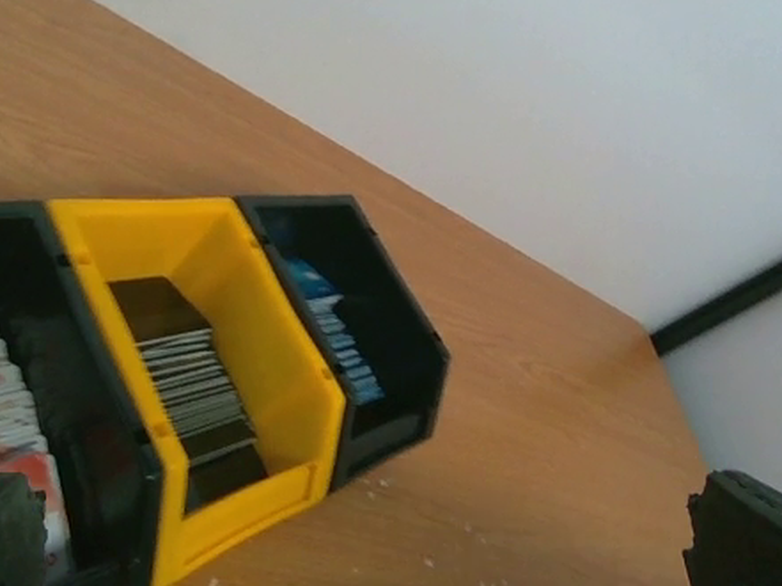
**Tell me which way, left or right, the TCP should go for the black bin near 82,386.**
left

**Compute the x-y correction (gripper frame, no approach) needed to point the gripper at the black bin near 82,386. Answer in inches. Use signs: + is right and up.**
-4.8, -4.1

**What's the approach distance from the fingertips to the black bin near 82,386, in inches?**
7.1

